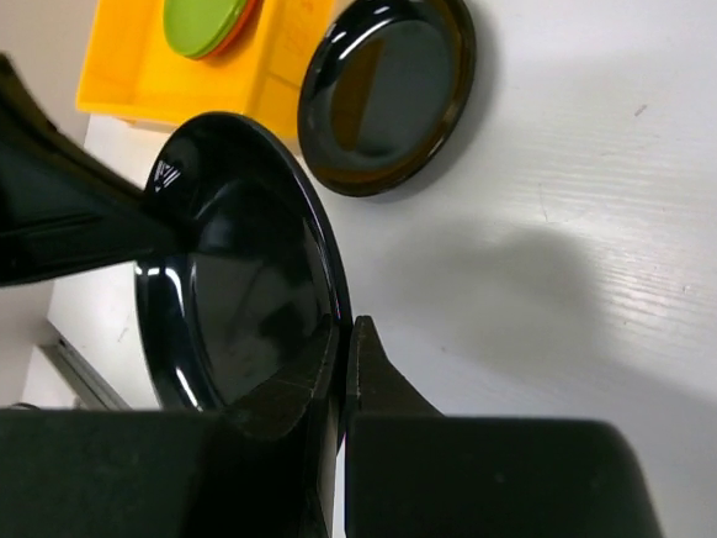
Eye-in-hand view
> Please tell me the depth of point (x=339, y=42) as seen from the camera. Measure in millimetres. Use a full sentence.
Relative to the camera, point (x=339, y=42) sits at a depth of 353 mm.
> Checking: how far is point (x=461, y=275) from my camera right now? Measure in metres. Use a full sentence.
Seen from the camera, point (x=461, y=275) lies at a depth of 0.281 m.
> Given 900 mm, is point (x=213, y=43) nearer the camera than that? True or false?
true
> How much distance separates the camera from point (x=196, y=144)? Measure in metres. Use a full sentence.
In this image, the depth of point (x=196, y=144) is roughly 0.200 m.
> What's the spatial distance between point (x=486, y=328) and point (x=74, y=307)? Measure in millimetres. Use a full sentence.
A string stretched from point (x=486, y=328) to point (x=74, y=307) would measure 627 mm.
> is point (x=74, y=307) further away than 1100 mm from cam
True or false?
false
